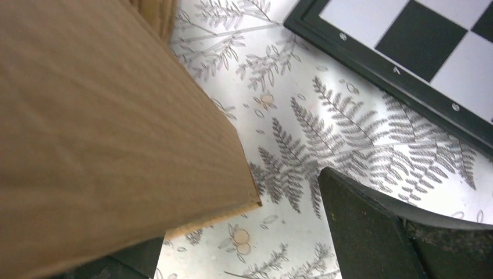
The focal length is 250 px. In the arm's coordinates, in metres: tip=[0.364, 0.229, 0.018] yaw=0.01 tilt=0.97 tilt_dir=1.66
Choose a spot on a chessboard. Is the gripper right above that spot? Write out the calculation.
Chessboard: at (415, 43)
Going straight down, the gripper lands at: (249, 172)
Offset right in the picture ≈ 0.095 m
Offset up in the picture ≈ 0.070 m
Picture right, in the arm's axes = (cos(yaw), sin(yaw)) = (cos(0.01), sin(0.01)) = (1.000, 0.010)
Picture up, in the arm's axes = (-sin(yaw), cos(yaw)) = (-0.010, 1.000)
Move = offset right × picture right + offset up × picture up = 0.095 × (1.000, 0.010) + 0.070 × (-0.010, 1.000) = (0.094, 0.071) m
Goal = tip + move = (0.364, 0.229) + (0.094, 0.071) = (0.458, 0.300) m
Length of the move = √(0.094² + 0.071²) = 0.118 m
Lined up (within 0.02 m)? 0.118 ≥ 0.02, so no
